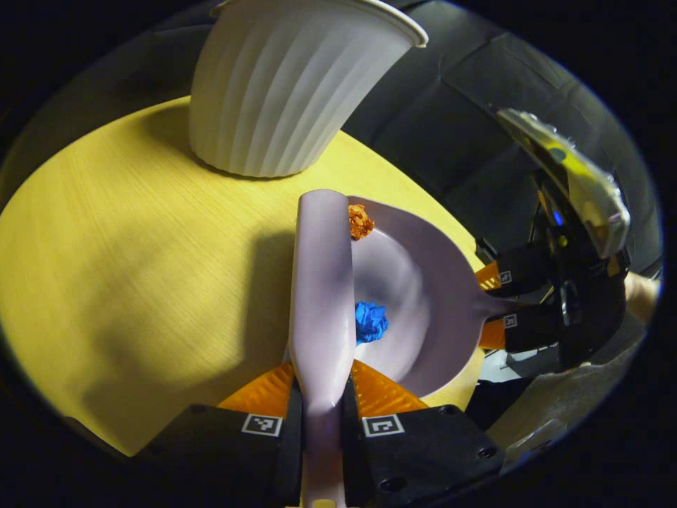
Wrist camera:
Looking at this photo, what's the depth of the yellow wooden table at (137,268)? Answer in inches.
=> 5.8
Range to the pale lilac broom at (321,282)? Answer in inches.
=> 4.8
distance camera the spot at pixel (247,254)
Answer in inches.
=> 8.3
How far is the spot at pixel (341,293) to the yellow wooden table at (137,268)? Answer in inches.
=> 7.4
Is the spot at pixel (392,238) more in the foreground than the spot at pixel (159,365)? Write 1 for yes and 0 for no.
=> 0
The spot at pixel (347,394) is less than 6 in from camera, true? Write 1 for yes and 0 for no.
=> 1
